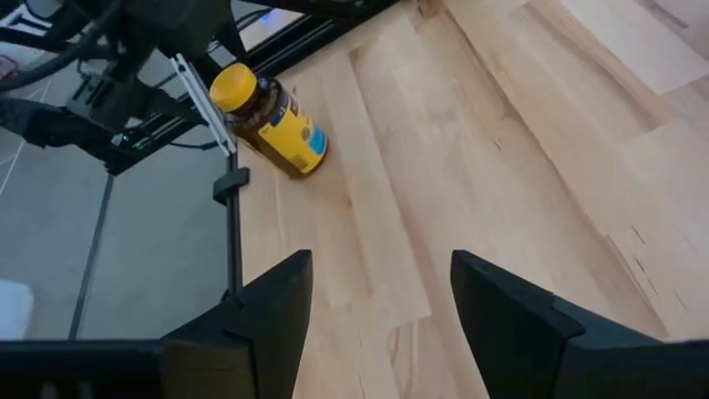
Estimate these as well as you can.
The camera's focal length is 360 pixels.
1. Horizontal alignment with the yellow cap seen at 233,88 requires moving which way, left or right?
left
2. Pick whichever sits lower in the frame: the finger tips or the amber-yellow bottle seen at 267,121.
the finger tips
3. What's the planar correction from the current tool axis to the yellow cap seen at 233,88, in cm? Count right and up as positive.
(-12.2, 3.7)
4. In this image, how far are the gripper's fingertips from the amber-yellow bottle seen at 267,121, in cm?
28.0
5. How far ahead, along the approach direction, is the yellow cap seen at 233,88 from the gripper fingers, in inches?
10.1
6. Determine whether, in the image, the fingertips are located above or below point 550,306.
above
